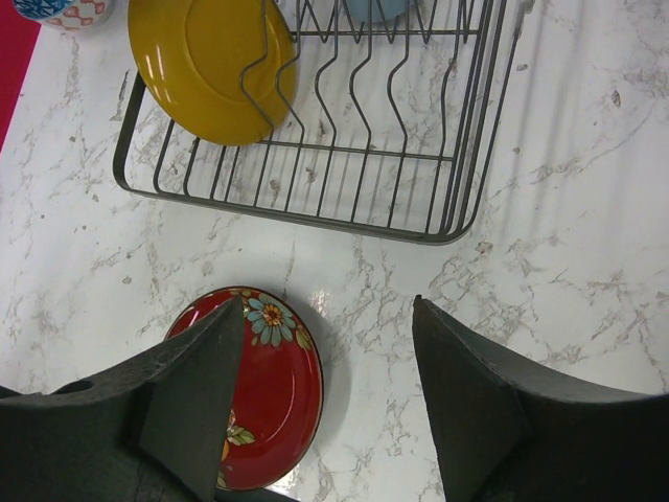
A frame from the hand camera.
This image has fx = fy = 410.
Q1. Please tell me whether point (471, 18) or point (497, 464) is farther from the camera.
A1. point (471, 18)

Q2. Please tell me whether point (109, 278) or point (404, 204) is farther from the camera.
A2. point (109, 278)

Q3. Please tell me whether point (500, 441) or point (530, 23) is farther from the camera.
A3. point (530, 23)

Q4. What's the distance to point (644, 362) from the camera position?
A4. ~27.7 centimeters

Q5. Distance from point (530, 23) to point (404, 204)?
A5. ~18.5 centimeters

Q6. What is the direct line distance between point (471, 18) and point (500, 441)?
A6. ~37.8 centimeters

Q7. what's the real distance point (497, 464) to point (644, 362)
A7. ~27.7 centimeters

